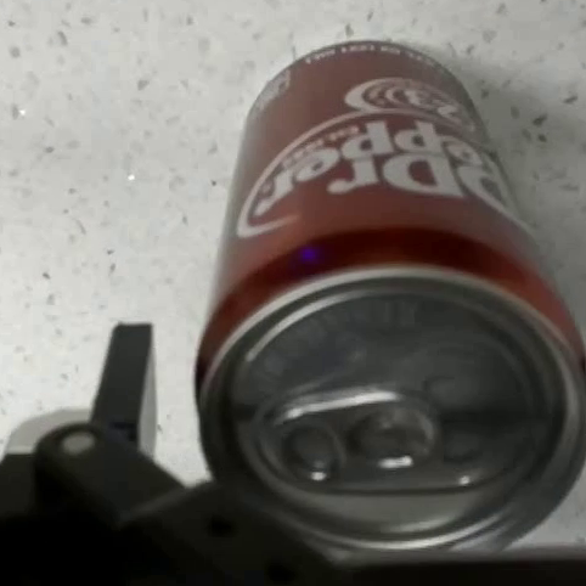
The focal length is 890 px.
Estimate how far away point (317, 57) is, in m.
0.193
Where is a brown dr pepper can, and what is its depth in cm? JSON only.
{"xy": [392, 376], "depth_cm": 12.6}
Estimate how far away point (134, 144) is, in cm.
21.9
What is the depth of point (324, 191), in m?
0.136
